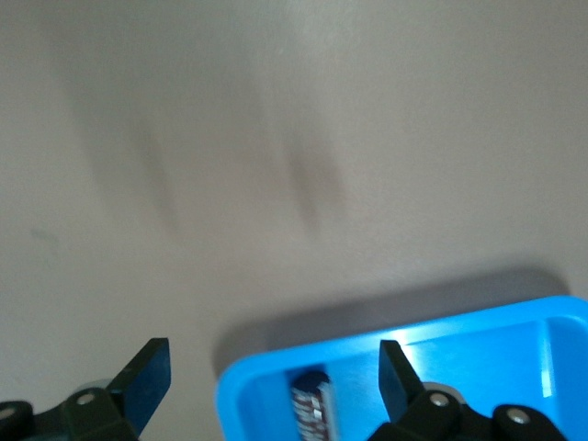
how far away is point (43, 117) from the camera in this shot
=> 23.7 centimeters from the camera.
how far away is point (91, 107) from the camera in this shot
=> 23.5 centimeters from the camera.
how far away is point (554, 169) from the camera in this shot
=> 23.6 centimeters from the camera.
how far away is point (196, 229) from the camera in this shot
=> 25.0 centimeters from the camera.
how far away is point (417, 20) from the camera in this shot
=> 22.1 centimeters from the camera.
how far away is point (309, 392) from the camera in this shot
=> 24.0 centimeters from the camera.
